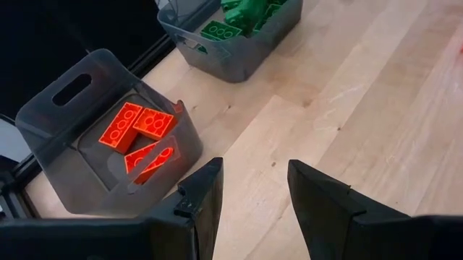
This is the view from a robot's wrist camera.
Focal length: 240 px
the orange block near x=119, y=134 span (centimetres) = 6.3
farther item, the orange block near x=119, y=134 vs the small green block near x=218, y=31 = small green block
